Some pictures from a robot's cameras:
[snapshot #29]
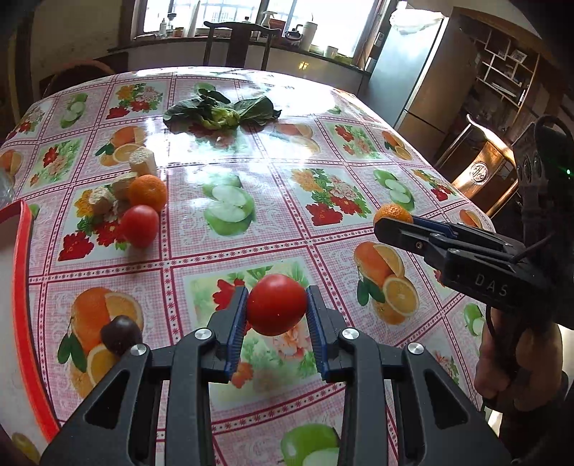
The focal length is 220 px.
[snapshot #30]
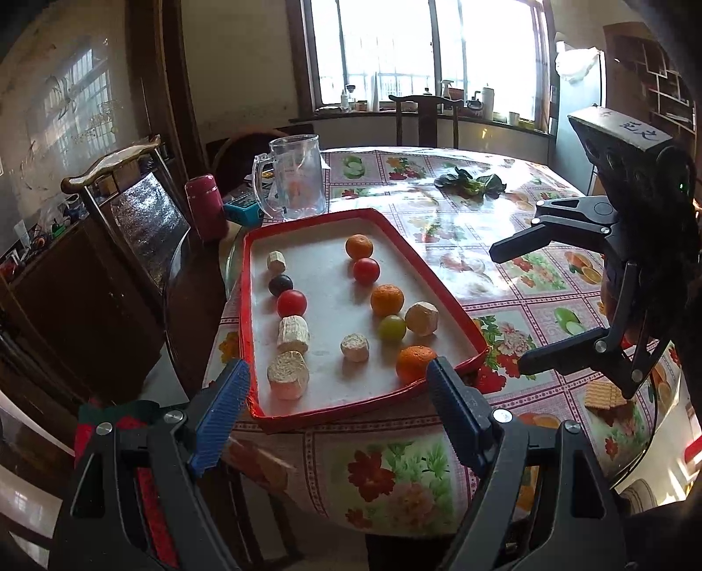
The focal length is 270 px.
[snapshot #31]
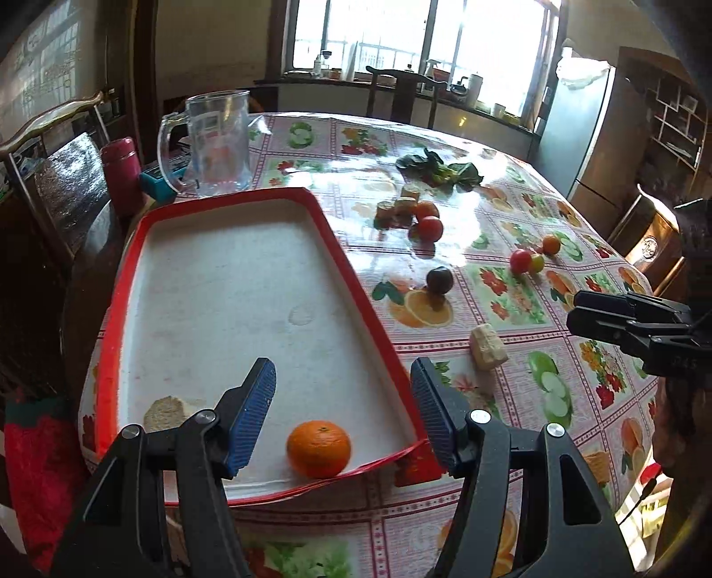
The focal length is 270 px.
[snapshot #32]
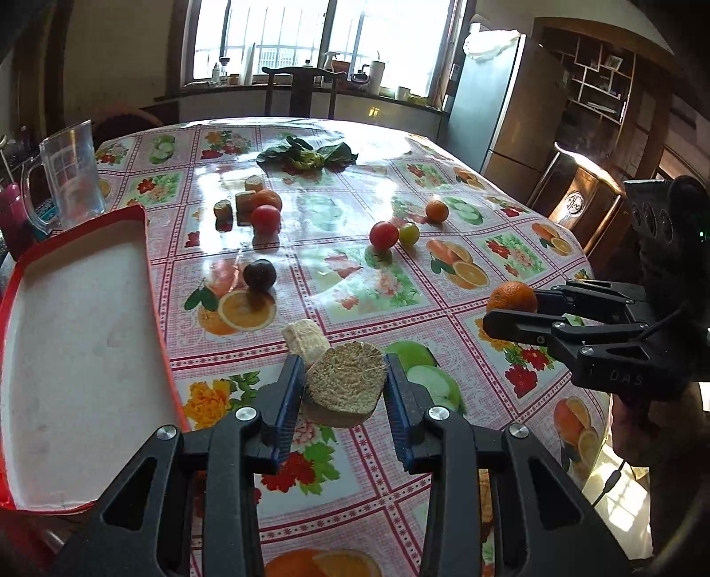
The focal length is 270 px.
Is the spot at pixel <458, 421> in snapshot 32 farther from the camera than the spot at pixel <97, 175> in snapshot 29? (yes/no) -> no
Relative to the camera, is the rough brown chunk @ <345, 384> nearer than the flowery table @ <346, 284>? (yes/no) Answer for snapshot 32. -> yes
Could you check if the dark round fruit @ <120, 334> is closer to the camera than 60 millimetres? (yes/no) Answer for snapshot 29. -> no
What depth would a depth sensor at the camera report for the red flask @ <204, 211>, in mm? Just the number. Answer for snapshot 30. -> 476
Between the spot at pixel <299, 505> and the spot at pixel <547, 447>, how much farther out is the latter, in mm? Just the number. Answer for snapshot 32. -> 33
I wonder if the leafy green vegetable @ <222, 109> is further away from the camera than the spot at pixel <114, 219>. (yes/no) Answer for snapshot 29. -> yes
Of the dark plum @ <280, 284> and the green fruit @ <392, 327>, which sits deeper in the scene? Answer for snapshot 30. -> dark plum
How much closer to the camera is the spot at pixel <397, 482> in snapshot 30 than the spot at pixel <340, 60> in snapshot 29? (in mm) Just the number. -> 1072
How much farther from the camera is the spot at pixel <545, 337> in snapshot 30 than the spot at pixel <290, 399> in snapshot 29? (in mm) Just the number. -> 117
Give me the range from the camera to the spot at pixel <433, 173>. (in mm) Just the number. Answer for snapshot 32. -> 509
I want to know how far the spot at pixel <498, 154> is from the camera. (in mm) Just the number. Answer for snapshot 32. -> 1237
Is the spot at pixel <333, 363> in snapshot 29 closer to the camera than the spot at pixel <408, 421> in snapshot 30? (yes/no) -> yes
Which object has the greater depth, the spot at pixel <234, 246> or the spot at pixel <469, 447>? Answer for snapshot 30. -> spot at pixel <234, 246>
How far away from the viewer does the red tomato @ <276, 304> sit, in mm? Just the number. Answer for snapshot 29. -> 103
